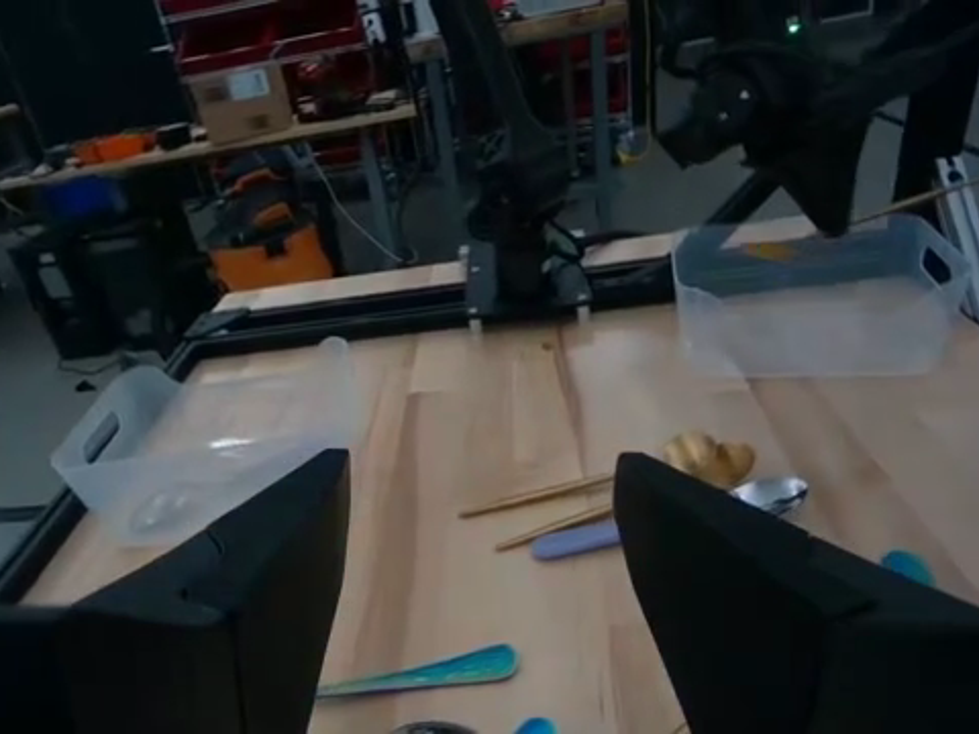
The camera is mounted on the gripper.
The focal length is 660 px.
### Distance the end effector must still advance to come level with the lavender handle near (563, 543)?
Options: 18 centimetres | 9 centimetres | 25 centimetres | 13 centimetres
25 centimetres

### For the next grasp on the lavender handle near (563, 543), shift left or shift right?
Options: left | right
right

### Looking at the wrist feed, should the fingers be moved up or down to point at the lavender handle near (563, 543)?
Options: down | up
down

